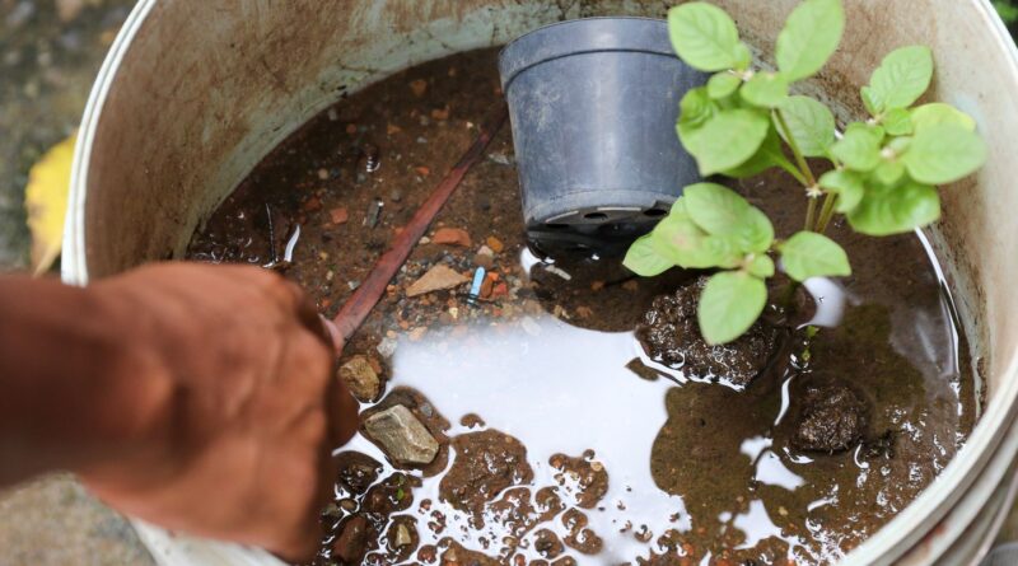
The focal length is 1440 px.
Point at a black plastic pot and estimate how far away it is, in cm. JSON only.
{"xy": [596, 127], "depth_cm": 51.3}
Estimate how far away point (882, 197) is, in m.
0.451
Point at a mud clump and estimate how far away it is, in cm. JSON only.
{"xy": [691, 346], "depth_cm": 52.0}
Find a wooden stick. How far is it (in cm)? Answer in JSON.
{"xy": [414, 232], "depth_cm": 55.6}
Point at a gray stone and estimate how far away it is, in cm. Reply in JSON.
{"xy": [402, 436], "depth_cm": 51.1}
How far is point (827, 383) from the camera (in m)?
0.520
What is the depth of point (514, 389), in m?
0.527
